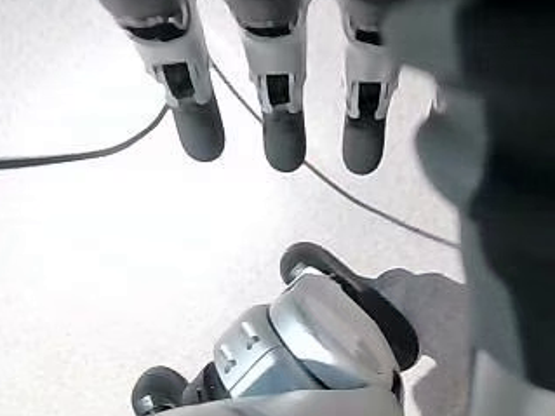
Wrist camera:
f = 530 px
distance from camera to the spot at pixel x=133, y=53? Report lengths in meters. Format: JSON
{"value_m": 0.654}
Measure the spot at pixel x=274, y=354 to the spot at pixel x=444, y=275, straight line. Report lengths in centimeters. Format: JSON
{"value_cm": 38.8}
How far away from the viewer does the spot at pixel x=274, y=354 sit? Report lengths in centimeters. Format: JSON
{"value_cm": 24.3}
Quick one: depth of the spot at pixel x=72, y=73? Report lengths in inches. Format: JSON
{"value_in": 26.1}
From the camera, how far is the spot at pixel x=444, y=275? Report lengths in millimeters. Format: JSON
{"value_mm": 581}
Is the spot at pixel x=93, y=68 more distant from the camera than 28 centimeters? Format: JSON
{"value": true}
